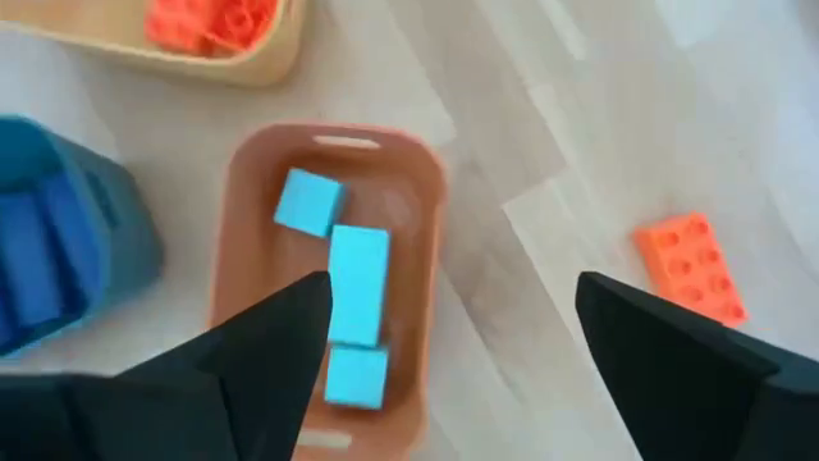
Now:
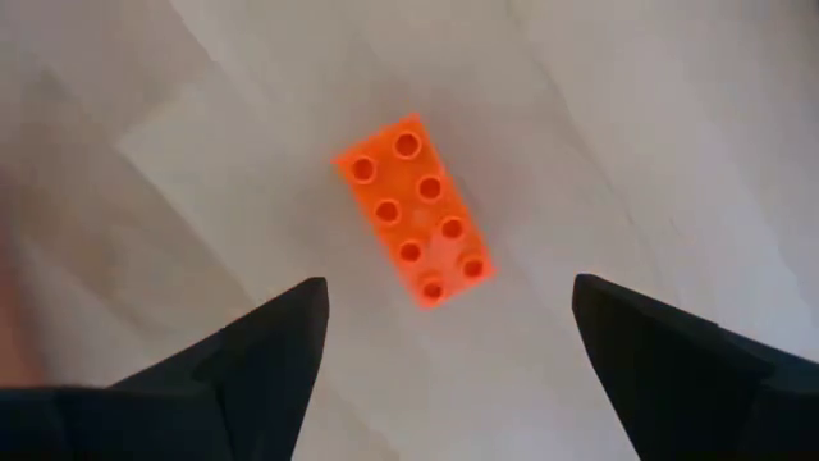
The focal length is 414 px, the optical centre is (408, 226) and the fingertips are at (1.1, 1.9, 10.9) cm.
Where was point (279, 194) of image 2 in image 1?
[595, 250]
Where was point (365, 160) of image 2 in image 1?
[673, 233]
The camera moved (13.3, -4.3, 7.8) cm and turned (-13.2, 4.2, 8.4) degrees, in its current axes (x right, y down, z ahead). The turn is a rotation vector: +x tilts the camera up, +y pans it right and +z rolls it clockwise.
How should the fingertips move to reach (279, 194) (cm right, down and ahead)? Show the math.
Same point in image 1: (595, 250)
Lens distortion: small
Without the rotation = (595, 250) rotated by (13.2, -4.2, -8.4) degrees = (557, 130)
Disparity in x = 557 − 279 = 278 px
Pixels from centre = 557 − 408 = 149 px
Depth = (focal length × move right − pixels from centre × move ahead) / disparity = (414 × 13.3 − 149 × 7.8) / 278 = (5506.2 − 1162.2) / 278 = 4344 / 278 = 15.6 cm
Right of the camera = (x − centre x) × depth / focal length = (279 − 408) × 15.6 / 414 = -4.9 cm
Down from the camera = (y − centre y) × depth / focal length = (194 − 226) × 15.6 / 414 = -1.2 cm
Offset = (right, down, depth) − fingertips = (-4.9, -1.2, 15.6) − (1.1, 1.9, 10.9) = (-6.0, -3.1, 4.7) cm
Between the fingers? no
